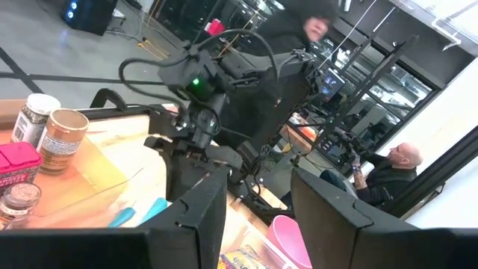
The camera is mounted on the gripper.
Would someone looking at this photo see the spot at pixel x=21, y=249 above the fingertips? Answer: no
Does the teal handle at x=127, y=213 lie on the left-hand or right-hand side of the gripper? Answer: left
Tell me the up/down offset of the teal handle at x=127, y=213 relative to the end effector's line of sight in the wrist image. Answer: 9.7 in down
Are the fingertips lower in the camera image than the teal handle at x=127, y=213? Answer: no
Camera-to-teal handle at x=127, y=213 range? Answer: 18.5 in
